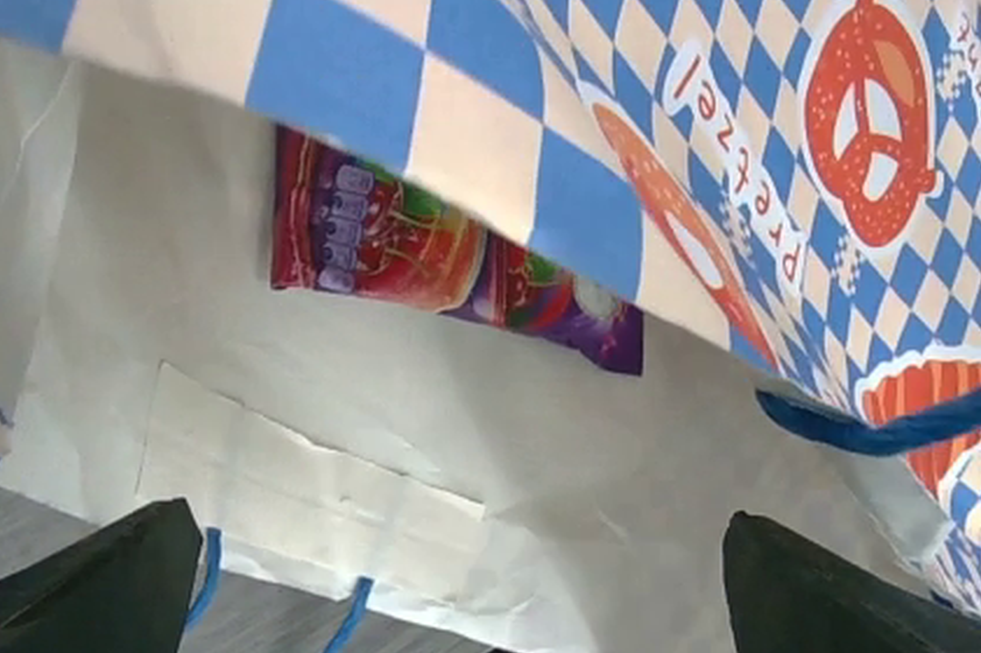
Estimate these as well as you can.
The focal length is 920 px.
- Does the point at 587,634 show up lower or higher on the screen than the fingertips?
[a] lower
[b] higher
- [a] lower
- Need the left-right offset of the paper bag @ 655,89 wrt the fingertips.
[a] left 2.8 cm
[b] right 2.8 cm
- [b] right 2.8 cm
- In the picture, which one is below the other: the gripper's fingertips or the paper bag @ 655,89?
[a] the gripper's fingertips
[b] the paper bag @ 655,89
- [a] the gripper's fingertips
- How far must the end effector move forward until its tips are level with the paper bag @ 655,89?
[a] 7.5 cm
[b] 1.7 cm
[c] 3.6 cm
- [c] 3.6 cm
